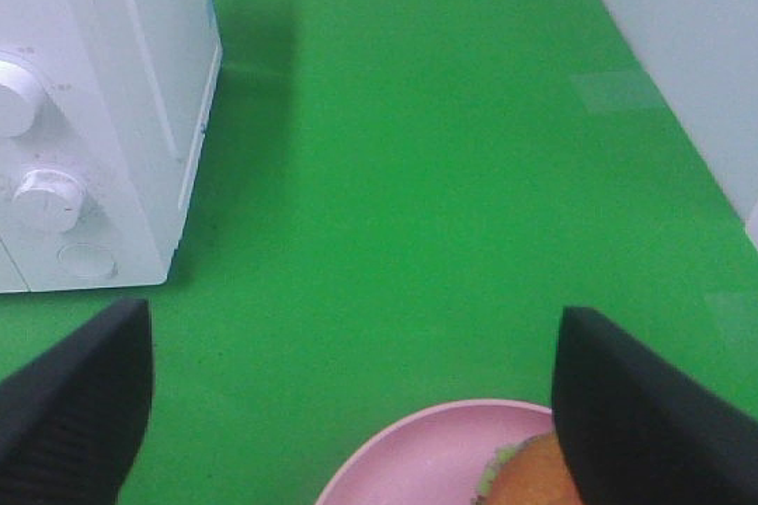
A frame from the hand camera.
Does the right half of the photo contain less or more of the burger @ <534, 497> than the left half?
More.
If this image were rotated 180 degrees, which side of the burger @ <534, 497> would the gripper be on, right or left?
Right.
